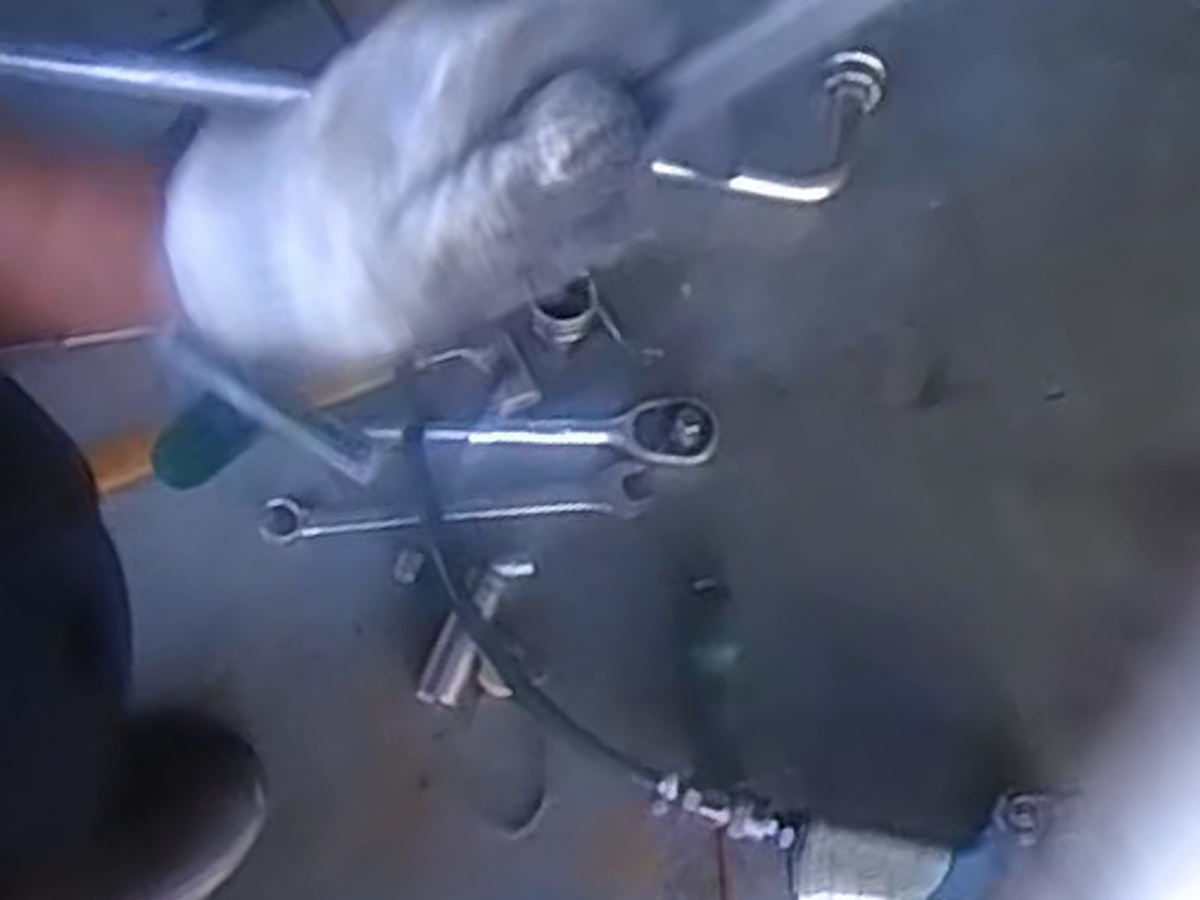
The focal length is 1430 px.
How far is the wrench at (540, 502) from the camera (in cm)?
83.5
